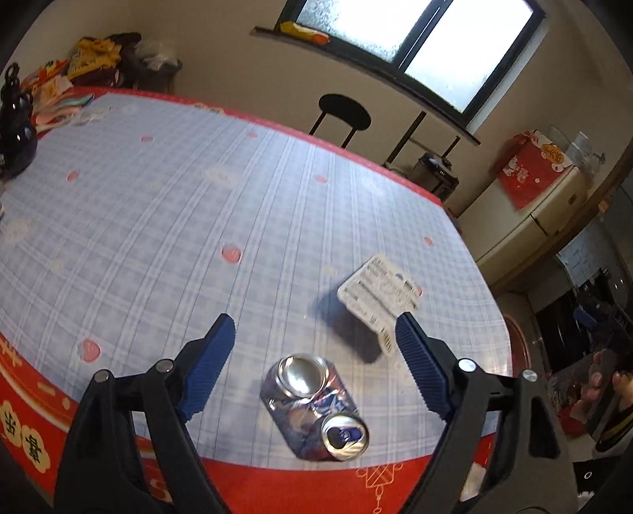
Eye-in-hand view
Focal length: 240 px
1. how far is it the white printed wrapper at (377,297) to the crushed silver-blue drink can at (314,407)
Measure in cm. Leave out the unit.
16.2
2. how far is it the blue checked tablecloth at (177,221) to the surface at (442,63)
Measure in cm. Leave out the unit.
169.0
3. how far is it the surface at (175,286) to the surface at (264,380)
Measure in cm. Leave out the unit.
13.7
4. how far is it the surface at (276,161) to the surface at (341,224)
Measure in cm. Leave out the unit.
18.1
